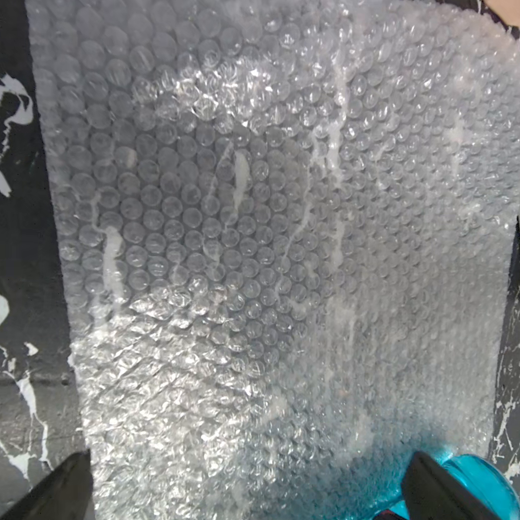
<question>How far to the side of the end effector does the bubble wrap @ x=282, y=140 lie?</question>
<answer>0.7 inches to the right.</answer>
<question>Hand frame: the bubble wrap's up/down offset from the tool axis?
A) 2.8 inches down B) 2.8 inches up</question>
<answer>B)</answer>
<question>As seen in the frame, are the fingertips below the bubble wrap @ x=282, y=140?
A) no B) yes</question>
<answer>B)</answer>
